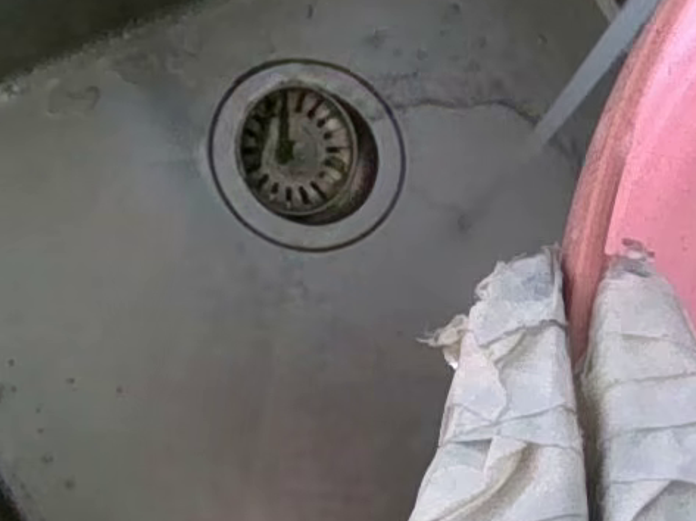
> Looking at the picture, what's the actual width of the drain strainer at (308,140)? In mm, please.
117
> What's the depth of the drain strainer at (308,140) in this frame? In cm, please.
58.7
